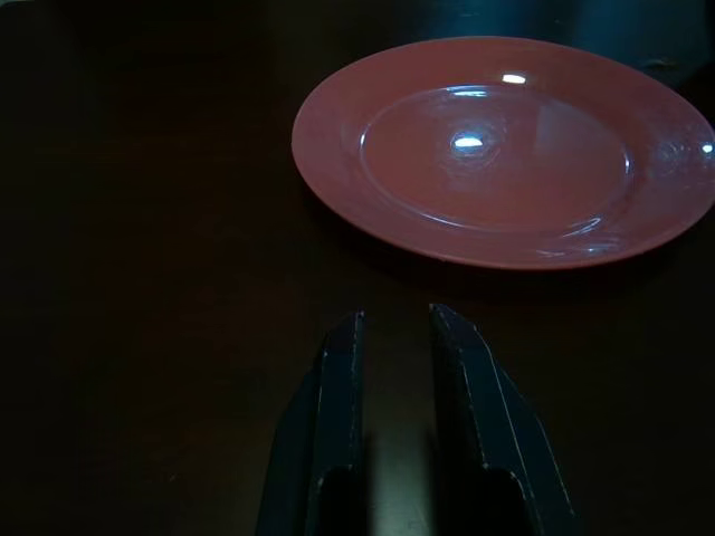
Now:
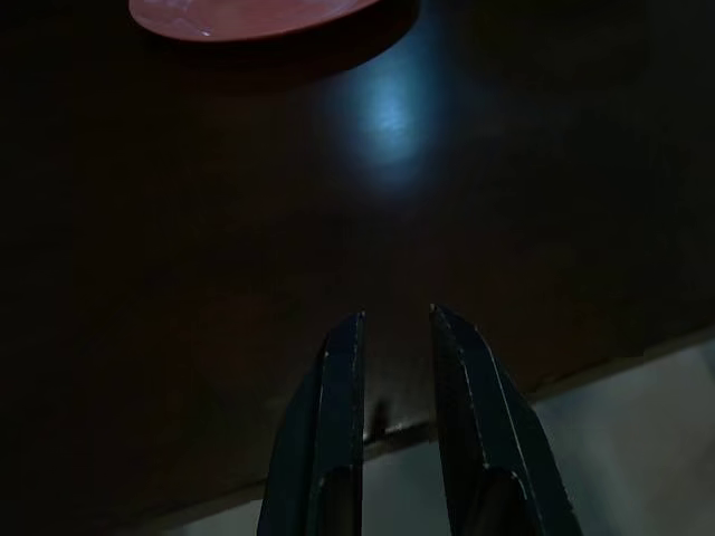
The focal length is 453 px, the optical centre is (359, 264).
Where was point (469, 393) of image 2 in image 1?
on the gripper
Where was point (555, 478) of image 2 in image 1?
on the gripper
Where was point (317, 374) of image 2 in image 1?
on the gripper
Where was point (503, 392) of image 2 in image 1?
on the gripper
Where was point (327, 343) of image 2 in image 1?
on the gripper
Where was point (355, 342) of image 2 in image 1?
on the gripper
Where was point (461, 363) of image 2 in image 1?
on the gripper
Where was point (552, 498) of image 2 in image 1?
on the gripper
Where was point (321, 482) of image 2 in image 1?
on the gripper
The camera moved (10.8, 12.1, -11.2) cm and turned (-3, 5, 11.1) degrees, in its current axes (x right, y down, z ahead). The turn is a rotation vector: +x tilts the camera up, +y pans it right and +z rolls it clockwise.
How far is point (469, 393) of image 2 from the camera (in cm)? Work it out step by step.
In image 1: it moves with the camera, so can't triangulate
Depth by eye ≈ 7.5 cm
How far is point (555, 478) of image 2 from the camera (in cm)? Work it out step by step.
In image 1: it moves with the camera, so can't triangulate
Depth by eye ≈ 6.5 cm
